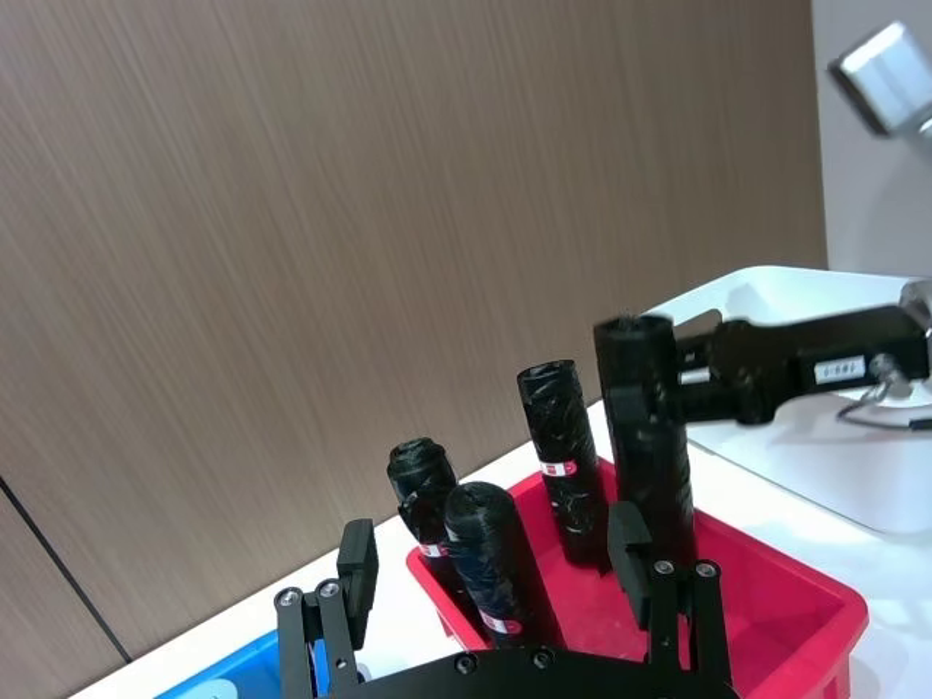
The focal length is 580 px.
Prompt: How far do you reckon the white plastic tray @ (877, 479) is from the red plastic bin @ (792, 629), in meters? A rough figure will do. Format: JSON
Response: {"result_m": 0.12}

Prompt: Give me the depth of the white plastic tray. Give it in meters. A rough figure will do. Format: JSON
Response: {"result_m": 0.38}

